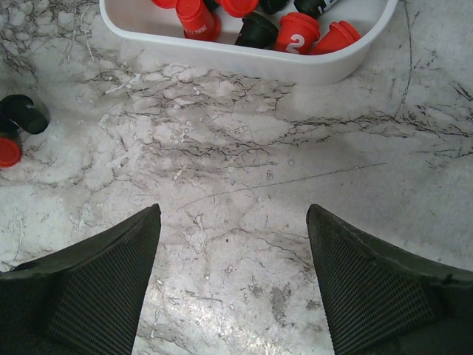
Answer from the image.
The distance separating the white basket located at x=138, y=20 from the fingertips is 25.3 cm.
